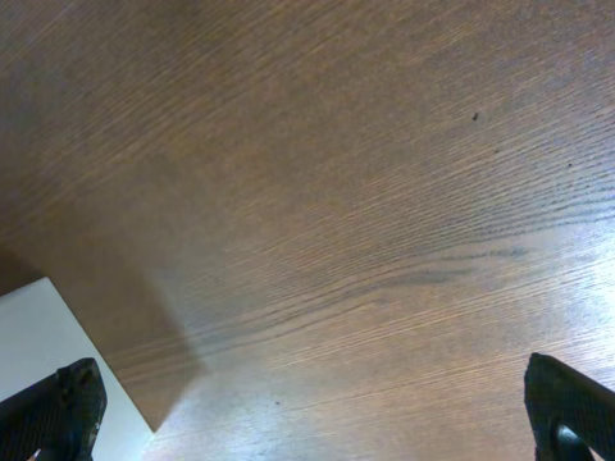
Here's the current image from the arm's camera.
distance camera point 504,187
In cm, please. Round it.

25 cm

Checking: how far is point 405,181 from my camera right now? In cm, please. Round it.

26 cm

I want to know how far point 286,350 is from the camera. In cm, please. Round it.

33 cm

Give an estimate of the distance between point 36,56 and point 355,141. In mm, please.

238 mm

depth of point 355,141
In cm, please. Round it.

26 cm

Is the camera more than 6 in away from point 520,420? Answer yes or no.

Yes

